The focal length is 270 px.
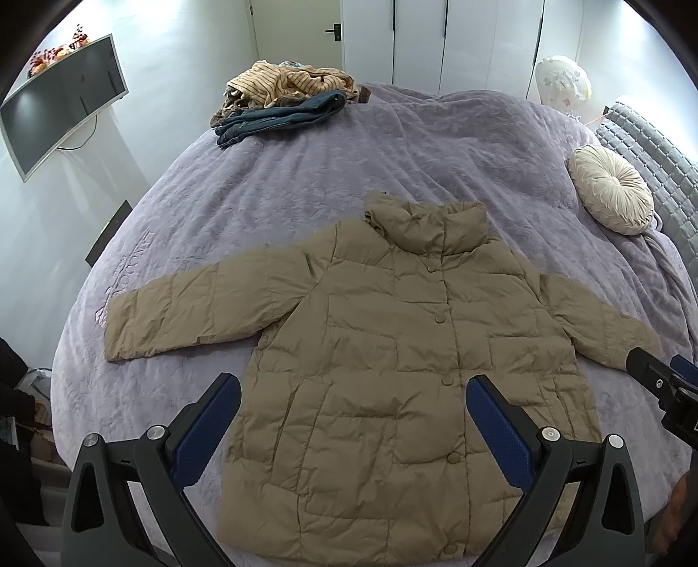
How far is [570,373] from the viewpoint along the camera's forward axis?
0.300 metres

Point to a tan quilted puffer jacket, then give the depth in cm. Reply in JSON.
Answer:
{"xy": [393, 349], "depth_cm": 34.7}

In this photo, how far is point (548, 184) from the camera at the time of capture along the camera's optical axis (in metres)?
0.564

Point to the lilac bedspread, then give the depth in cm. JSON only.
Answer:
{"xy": [306, 175], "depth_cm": 61.2}

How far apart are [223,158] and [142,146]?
0.886 metres

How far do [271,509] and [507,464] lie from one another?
285 mm

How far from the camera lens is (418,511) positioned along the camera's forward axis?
0.717 ft

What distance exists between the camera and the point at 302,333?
359 millimetres

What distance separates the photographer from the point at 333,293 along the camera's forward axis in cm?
39.4

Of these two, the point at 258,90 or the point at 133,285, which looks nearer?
the point at 133,285

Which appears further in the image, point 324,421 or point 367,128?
point 367,128

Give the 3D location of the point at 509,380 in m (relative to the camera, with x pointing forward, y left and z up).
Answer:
(0.310, -0.221, -0.117)

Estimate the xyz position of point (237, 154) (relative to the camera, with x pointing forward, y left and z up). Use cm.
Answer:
(65.9, 31.8, 40.6)

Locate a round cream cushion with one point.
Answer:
[611, 192]

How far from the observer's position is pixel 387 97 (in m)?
0.851

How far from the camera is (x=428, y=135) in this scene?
2.368 ft

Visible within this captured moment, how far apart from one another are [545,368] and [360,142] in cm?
71.7

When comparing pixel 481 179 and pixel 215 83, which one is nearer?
pixel 481 179

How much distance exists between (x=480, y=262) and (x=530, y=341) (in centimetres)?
16.1

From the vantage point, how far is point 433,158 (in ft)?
2.101

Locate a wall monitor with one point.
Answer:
[61, 100]
